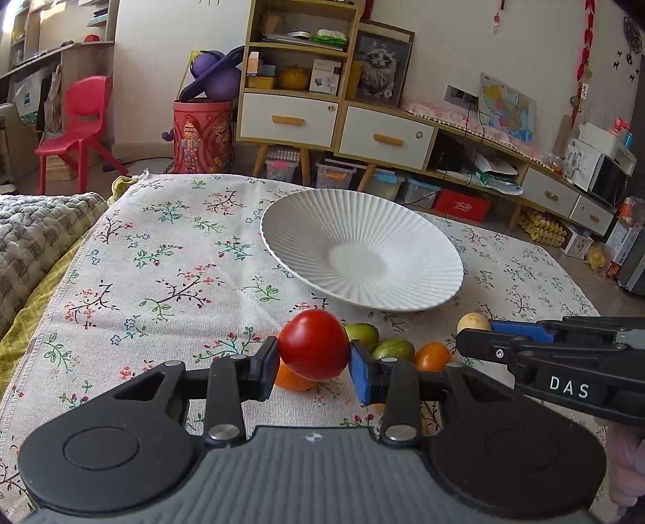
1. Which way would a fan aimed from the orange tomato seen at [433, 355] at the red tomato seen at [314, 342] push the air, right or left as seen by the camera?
left
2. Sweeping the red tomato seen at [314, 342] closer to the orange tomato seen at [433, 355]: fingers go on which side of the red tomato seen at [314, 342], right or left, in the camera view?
left
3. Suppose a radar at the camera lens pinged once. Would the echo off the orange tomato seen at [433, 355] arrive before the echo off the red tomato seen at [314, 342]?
no
